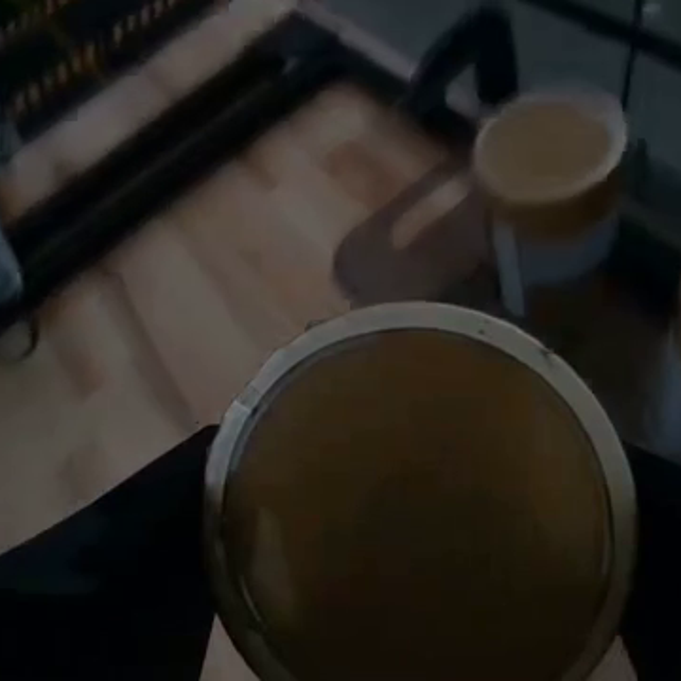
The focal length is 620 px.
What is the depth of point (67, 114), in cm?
56.8
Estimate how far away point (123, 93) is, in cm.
56.0
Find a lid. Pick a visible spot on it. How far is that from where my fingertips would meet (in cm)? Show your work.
Where the fingertips would meet: pixel (414, 450), depth ≈ 10.9 cm
Lid: pixel (417, 494), depth ≈ 8.1 cm
Ahead = object depth - fingertip depth = 8.1 - 10.9 = -2.8 cm
Right of the fingertips ≈ -0.2 cm
Down from the fingertips ≈ 0.1 cm
Total distance = √(ahead² + right² + down²) = √((-2.8)² + (-0.2)² + 0.1²) = 2.8 cm
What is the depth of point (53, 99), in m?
2.17
